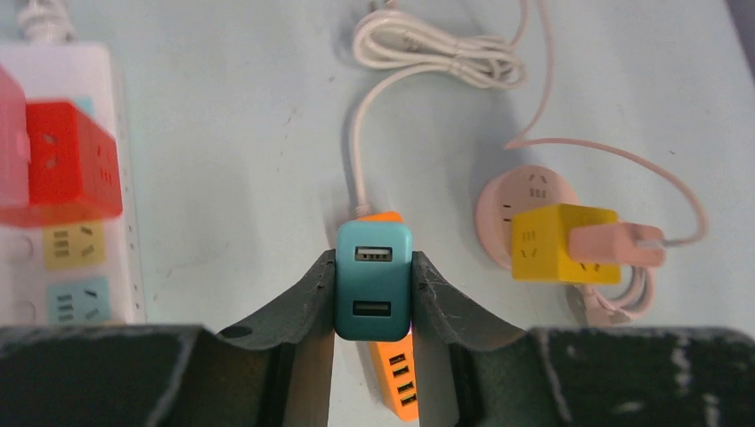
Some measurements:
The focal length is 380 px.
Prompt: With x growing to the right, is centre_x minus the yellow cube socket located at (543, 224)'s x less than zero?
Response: yes

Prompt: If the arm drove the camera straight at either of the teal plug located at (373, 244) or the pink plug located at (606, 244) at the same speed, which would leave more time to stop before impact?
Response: the pink plug

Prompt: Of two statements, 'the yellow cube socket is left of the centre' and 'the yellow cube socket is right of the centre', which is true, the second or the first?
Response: the second

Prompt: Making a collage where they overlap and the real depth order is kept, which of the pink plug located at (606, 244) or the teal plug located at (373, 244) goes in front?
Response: the teal plug

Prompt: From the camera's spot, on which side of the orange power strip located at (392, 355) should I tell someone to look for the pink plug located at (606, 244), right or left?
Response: right

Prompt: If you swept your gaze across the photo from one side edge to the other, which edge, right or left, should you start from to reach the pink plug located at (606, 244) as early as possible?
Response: right

